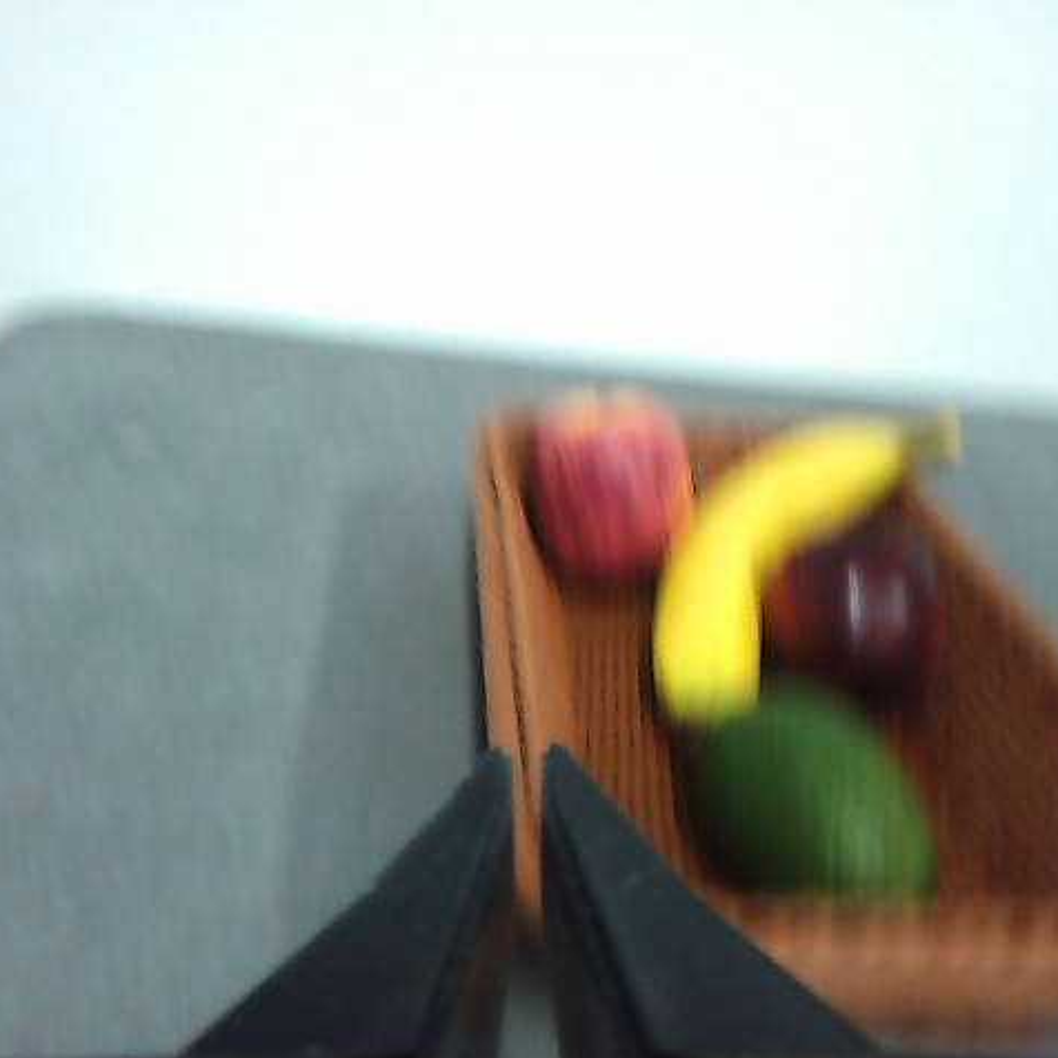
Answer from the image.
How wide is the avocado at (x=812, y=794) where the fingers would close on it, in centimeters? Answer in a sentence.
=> Measured across, the avocado at (x=812, y=794) comes to 6.2 cm.
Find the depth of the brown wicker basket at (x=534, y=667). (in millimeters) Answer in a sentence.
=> The brown wicker basket at (x=534, y=667) lies at roughly 312 mm from the camera.
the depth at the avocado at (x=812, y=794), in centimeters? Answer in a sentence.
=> The z-distance from the camera to the avocado at (x=812, y=794) is 29.1 cm.
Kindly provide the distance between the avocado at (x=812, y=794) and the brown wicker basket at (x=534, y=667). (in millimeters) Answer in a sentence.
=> A string stretched from the avocado at (x=812, y=794) to the brown wicker basket at (x=534, y=667) would measure 89 mm.
